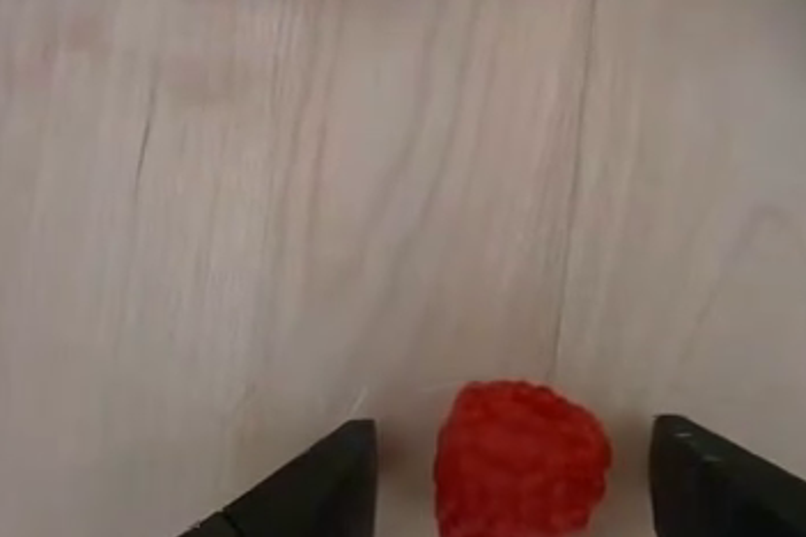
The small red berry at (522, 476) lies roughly 1.4 centimetres from the fingertips.
